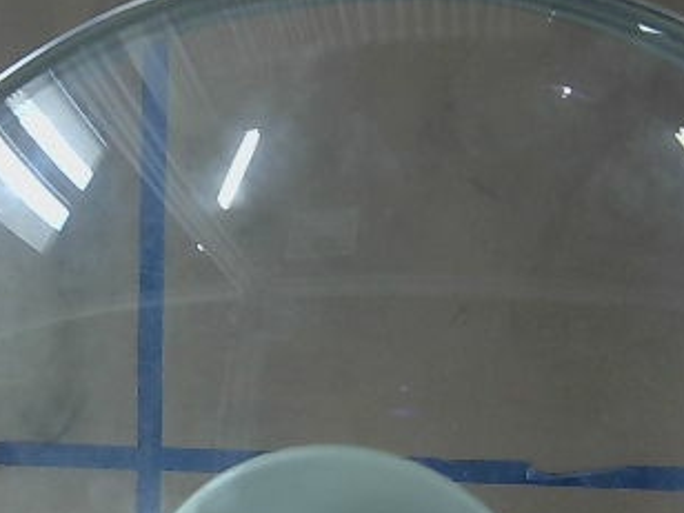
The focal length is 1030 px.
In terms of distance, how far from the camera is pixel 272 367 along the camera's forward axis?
374 mm

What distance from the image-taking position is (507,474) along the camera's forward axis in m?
0.42

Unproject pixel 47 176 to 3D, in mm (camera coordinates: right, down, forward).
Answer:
(-65, -18, 222)

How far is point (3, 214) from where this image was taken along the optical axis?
0.722ft

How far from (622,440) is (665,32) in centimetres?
25.4

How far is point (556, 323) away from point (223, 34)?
0.24m

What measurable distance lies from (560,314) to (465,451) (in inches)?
2.63

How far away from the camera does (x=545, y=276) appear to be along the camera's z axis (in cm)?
35.4

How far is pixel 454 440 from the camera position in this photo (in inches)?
16.38

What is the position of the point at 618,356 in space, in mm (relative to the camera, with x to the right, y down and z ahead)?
(109, 40, 418)

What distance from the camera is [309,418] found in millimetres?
375

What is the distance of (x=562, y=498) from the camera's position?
424 mm

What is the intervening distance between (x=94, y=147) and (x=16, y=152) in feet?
0.06

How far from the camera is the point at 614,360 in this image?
418mm

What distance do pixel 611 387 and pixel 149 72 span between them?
269 millimetres

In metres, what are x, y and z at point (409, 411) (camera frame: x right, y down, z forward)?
(0.026, 0.060, 0.398)

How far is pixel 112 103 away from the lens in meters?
0.22

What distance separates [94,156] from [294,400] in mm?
175
